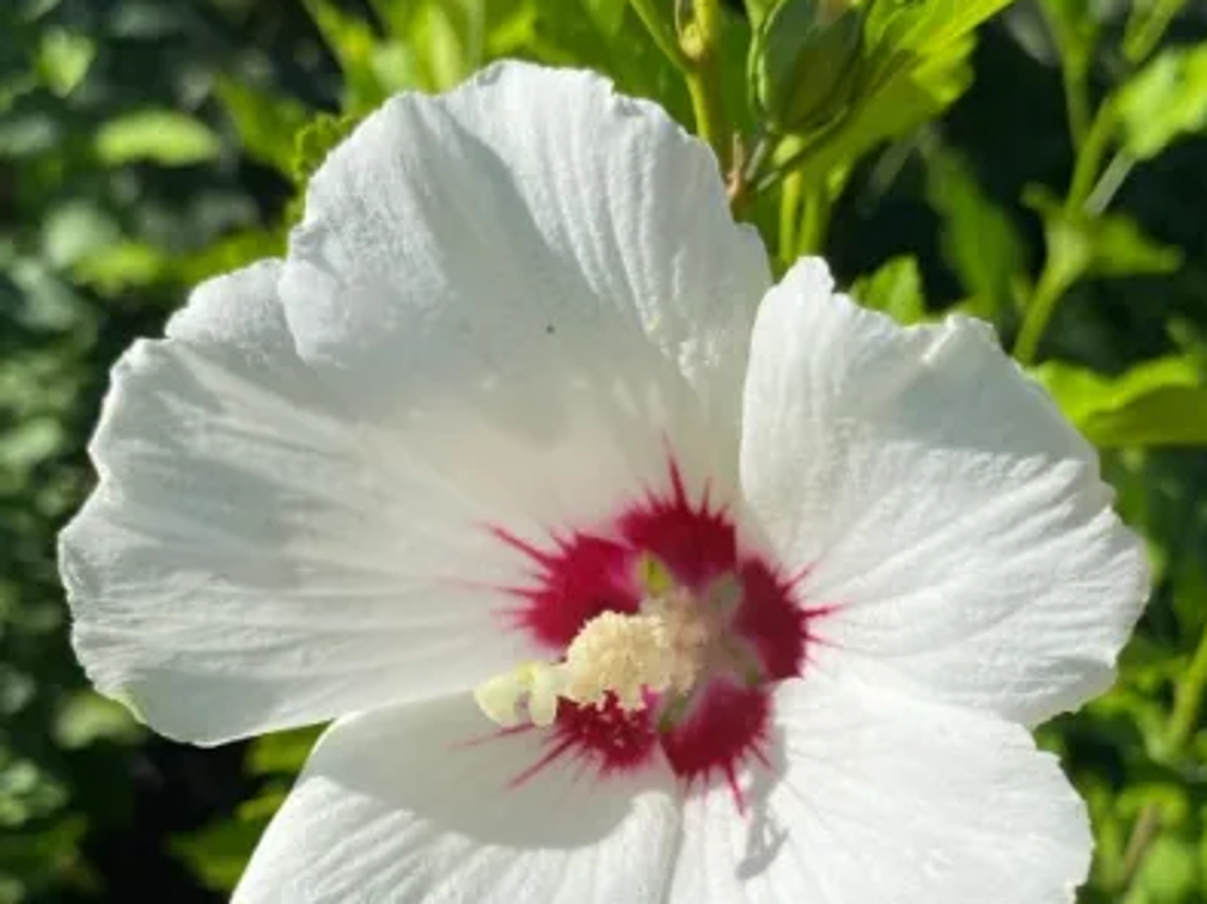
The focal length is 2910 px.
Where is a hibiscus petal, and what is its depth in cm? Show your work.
Pixel: (536, 285)
Edge pixels: (334, 151), (737, 419)
Apparent span = sqrt((737 - 334)^2 + (419 - 151)^2) = 484 px
Real span ≈ 4.5 cm
Distance from the camera = focal length * real span / apparent span = 2910 * 4.5 / 484 = 27.1 cm
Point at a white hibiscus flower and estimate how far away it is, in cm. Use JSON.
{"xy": [603, 624], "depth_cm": 29.3}
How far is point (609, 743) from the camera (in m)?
0.300
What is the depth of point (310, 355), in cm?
27.2
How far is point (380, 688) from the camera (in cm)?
28.8
